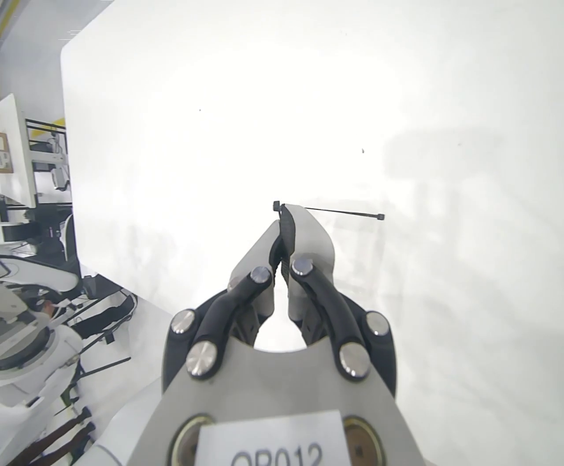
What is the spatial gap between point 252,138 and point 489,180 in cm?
22.8

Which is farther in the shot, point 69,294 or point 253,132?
point 69,294

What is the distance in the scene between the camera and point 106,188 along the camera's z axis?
1.467 ft

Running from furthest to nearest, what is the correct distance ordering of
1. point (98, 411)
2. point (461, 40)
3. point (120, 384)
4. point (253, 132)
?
point (98, 411) > point (120, 384) > point (253, 132) > point (461, 40)

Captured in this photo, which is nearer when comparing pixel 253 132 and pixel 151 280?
pixel 253 132

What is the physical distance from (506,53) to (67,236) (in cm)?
244.2

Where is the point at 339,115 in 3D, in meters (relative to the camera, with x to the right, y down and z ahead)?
(0.052, -0.105, 0.194)

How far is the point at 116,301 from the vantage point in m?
1.98

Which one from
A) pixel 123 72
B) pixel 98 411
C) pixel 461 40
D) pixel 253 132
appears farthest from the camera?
pixel 98 411

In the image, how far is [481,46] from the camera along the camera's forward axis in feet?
0.46

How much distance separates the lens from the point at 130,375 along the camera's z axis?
2.26 m

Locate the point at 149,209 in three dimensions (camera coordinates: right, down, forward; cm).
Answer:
(-26.2, -2.5, 37.6)

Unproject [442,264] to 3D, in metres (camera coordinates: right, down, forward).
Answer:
(0.130, 0.035, 0.165)

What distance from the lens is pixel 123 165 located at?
401 mm

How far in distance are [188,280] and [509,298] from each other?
392mm

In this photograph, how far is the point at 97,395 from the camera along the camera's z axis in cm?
285.0

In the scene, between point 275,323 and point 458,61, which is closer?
point 458,61

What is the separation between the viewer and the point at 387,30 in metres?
0.17

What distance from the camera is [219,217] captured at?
0.29 m

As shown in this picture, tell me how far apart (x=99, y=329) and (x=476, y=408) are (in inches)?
96.88

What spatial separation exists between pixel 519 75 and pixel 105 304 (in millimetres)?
3003

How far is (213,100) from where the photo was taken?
0.27 metres

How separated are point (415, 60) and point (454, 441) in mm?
332
